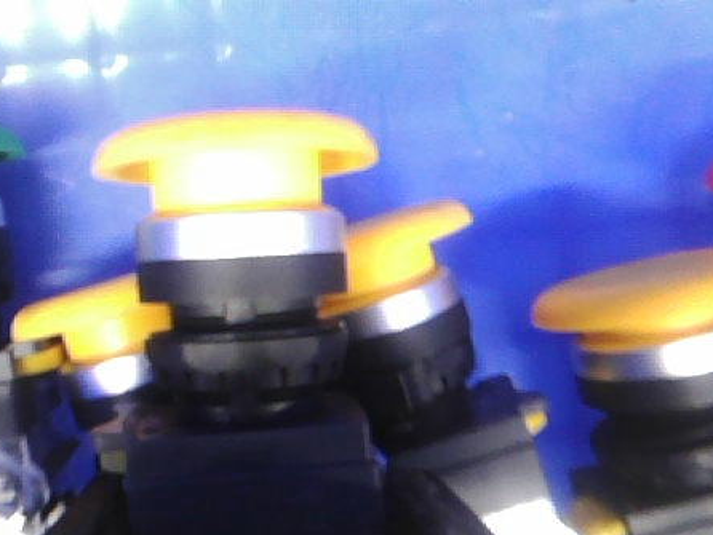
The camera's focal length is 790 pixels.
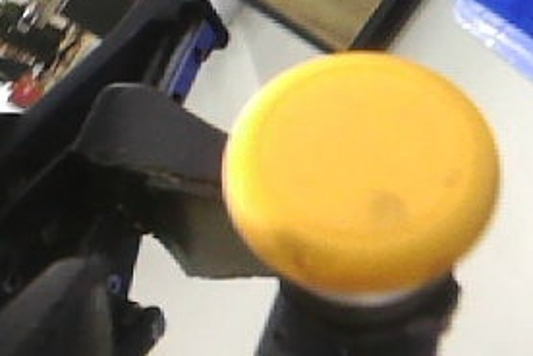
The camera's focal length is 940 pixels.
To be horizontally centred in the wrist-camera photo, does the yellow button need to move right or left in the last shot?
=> left
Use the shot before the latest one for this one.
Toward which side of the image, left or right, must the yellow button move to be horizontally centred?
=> right
